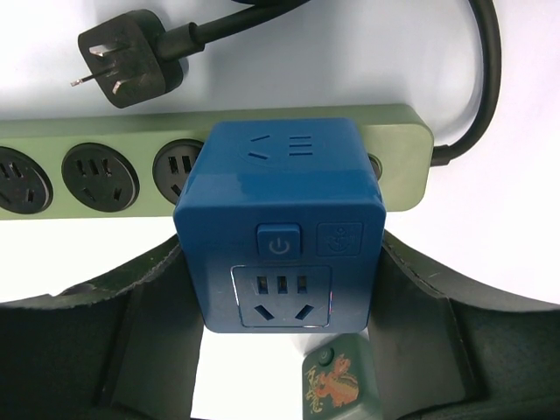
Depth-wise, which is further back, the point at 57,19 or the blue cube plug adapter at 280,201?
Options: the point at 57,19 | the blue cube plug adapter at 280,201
the point at 57,19
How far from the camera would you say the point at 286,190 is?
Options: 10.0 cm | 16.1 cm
10.0 cm
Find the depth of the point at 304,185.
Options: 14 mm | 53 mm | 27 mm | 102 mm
102 mm
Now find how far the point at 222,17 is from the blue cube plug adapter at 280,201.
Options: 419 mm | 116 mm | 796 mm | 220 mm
116 mm
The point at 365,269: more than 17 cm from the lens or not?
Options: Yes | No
No
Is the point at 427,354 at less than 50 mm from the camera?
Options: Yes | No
No
